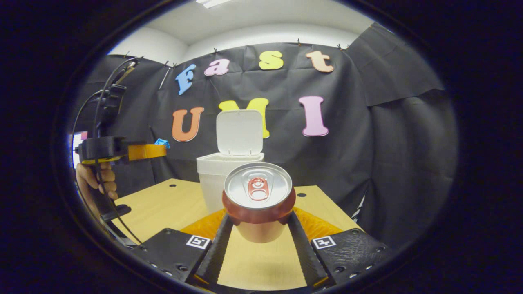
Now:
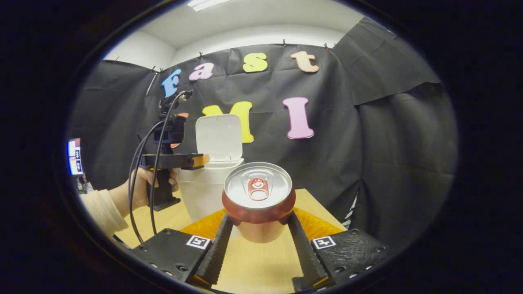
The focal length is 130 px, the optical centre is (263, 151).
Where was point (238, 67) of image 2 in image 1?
[253, 64]
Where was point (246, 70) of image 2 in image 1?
[262, 67]
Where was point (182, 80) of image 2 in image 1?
[197, 75]
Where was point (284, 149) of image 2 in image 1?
[299, 146]
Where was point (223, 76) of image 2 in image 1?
[239, 72]
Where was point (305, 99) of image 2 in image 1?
[321, 98]
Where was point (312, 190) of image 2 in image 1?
[324, 187]
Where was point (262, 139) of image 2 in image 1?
[278, 136]
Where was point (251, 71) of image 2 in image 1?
[267, 68]
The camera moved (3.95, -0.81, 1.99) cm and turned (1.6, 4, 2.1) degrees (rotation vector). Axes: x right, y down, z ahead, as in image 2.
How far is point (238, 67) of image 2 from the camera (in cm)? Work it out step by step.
Same point in image 1: (253, 64)
Lens distortion: too large to triangulate
Estimated depth ≈ 79.4 cm
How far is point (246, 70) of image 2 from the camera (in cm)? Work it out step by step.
Same point in image 1: (262, 67)
Lens distortion: too large to triangulate
Estimated depth ≈ 79.2 cm
